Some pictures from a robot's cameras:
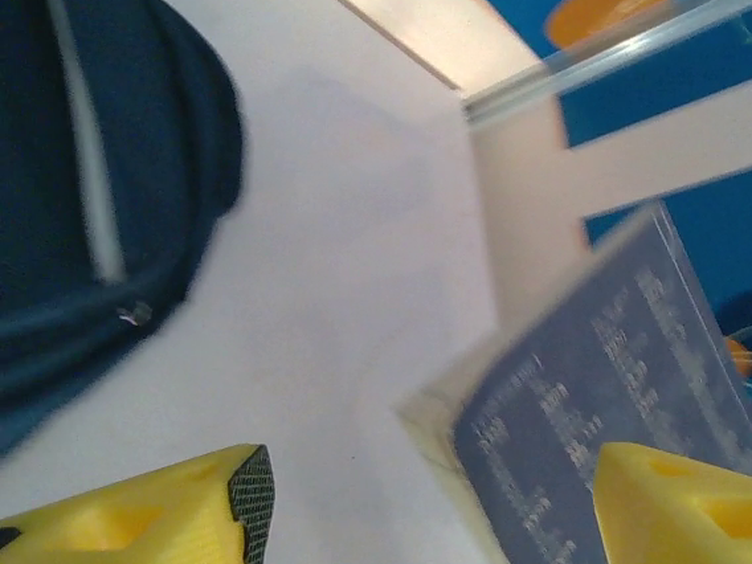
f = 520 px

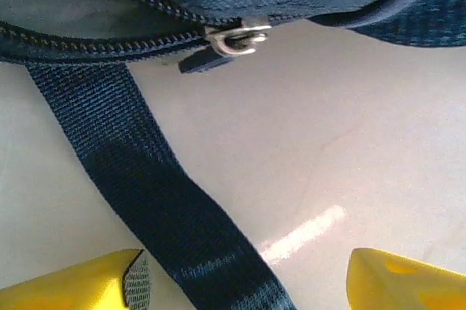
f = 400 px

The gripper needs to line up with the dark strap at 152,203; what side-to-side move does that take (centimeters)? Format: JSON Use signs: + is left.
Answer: {"left_cm": 2.8}
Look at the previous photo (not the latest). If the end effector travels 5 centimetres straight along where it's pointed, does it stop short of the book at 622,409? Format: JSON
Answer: {"result": true}
